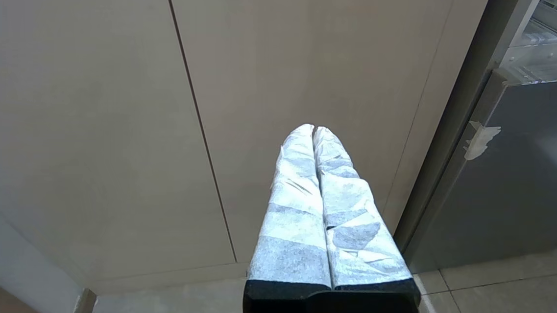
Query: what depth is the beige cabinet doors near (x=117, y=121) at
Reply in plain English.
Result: The estimated depth of the beige cabinet doors near (x=117, y=121) from the camera is 23.9 in.
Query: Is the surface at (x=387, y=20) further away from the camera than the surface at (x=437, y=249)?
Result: no
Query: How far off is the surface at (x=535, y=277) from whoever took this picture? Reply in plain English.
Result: The surface at (x=535, y=277) appears at a camera distance of 41.9 in.
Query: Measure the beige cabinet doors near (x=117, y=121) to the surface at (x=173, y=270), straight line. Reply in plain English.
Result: Straight-line distance, the beige cabinet doors near (x=117, y=121) to the surface at (x=173, y=270): 23.8 in.
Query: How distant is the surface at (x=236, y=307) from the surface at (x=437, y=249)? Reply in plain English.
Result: The surface at (x=236, y=307) lies at a distance from the surface at (x=437, y=249) of about 25.8 in.
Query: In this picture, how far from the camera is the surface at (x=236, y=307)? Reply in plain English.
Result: From the lens, the surface at (x=236, y=307) is about 40.4 in away.
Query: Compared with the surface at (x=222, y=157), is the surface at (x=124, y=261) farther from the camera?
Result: yes
